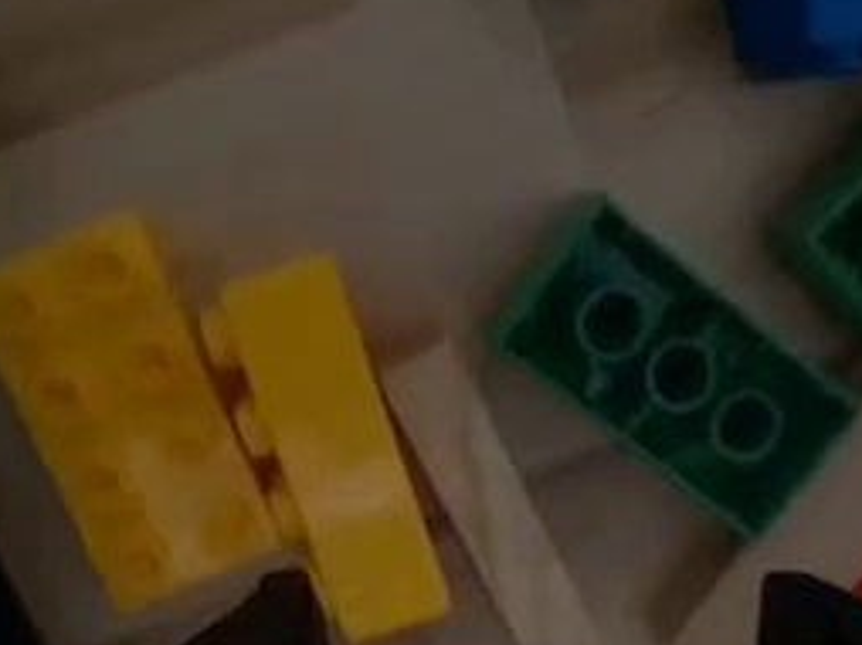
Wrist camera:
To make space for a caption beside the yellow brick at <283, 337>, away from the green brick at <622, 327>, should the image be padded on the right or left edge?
left
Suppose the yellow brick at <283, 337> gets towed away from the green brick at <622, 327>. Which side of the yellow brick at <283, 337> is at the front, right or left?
left
